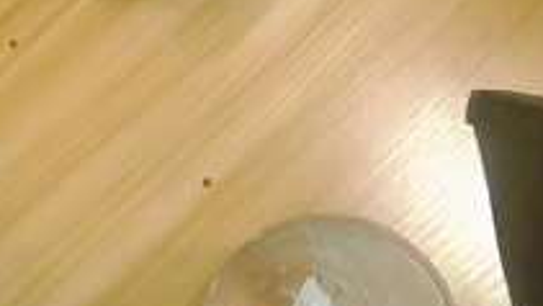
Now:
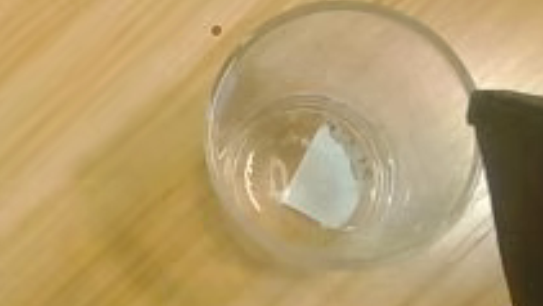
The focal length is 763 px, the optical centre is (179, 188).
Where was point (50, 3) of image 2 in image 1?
[46, 158]
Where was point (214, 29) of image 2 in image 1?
[205, 181]
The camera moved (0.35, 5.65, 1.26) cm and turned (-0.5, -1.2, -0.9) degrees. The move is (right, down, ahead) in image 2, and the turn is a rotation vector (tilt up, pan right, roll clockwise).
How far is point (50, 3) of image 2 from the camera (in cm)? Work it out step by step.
Match in image 1: (46, 158)
Lens distortion: small
With the camera's turn undone = (46, 158) rotated by (0.5, 1.2, 0.9) degrees = (63, 149)
Parallax in y = 149 - 3 = 146 px
Pixels from centre = 149 - 188 = -39 px
Depth = (focal length × move down - pixels from centre × move ahead) / parallax = (763 × 5.65 - (-39) × 1.26) / 146 = (4310.95 - (-49.14)) / 146 = 4360.09 / 146 = 29.9 cm
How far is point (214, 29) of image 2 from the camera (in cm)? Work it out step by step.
Match in image 1: (205, 181)
Lens distortion: small
With the camera's turn undone = (205, 181) rotated by (0.5, 1.2, 0.9) degrees = (221, 175)
Parallax in y = 175 - 29 = 146 px
Pixels from centre = 175 - 188 = -13 px
Depth = (focal length × move down - pixels from centre × move ahead) / parallax = (763 × 5.65 - (-13) × 1.26) / 146 = (4310.95 - (-16.38)) / 146 = 4327.33 / 146 = 29.6 cm
